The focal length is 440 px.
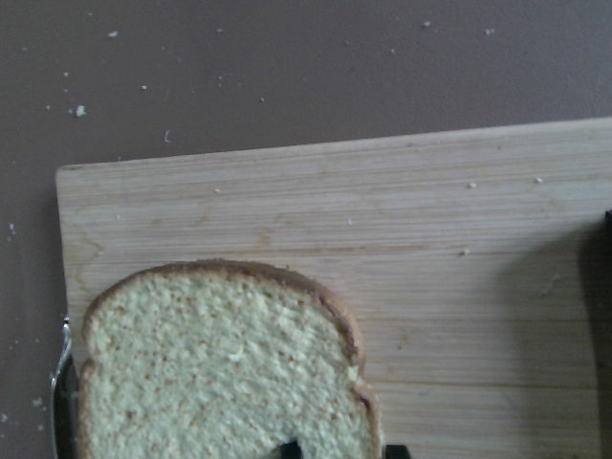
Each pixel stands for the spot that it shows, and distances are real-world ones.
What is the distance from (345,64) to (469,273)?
9.2cm

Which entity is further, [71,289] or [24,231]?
[24,231]

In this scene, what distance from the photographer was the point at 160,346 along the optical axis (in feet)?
0.517

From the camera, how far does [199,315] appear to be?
15.4 cm

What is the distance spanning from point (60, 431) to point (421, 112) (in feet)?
0.708

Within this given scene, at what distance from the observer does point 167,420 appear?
15.9cm

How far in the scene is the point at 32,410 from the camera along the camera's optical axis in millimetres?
214

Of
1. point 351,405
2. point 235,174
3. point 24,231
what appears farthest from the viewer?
point 24,231

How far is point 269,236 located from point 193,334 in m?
0.044

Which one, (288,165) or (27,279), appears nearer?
(288,165)

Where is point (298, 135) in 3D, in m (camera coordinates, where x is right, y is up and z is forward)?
(-0.003, 0.037, 0.178)

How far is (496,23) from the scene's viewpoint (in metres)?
0.161

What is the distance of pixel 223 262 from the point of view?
0.510 feet

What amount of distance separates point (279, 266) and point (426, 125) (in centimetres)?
7.7

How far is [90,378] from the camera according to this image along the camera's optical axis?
165 millimetres

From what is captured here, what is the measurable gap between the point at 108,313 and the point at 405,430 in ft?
0.380

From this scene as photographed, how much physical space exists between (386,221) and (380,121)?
0.042 metres

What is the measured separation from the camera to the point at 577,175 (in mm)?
142

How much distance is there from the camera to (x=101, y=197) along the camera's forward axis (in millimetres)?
179

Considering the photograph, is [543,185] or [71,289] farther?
[71,289]

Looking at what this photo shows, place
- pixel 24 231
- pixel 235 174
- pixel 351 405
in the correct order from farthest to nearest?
pixel 24 231 → pixel 235 174 → pixel 351 405

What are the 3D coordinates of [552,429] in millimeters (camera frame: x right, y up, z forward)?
(83, -68, 149)

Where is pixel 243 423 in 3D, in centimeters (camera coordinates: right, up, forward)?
(-2.2, -6.7, 15.3)
